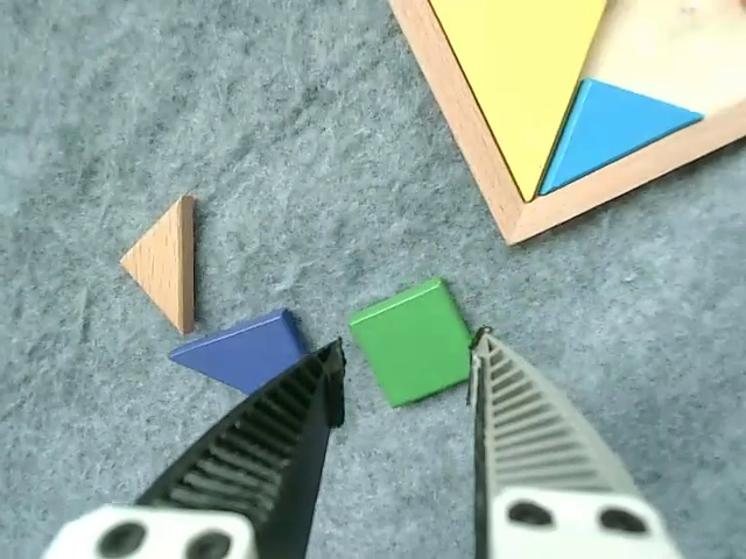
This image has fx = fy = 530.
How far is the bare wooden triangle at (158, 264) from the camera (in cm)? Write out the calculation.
Real span ≈ 2.6 cm
Opposite edges: (120, 264), (194, 265)
Apparent span = √((194 − 120)² + (265 − 264)²) = 74 px
Distance from the camera = focal length × real span ÷ apparent span = 530 × 2.6 ÷ 74 = 18.6 cm
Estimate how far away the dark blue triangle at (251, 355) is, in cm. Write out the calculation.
Real span ≈ 3.9 cm
Opposite edges: (203, 373), (303, 336)
Apparent span = √((303 − 203)² + (373 − 336)²) = 107 px
Distance from the camera = focal length × real span ÷ apparent span = 530 × 3.9 ÷ 107 = 19.3 cm
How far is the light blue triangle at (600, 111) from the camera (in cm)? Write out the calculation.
Real span ≈ 2.4 cm
Opposite edges: (585, 80), (622, 156)
Apparent span = √((622 − 585)² + (156 − 80)²) = 85 px
Distance from the camera = focal length × real span ÷ apparent span = 530 × 2.4 ÷ 85 = 15.0 cm
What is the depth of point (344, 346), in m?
0.187
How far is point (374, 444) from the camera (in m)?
0.195
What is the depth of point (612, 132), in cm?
15.0
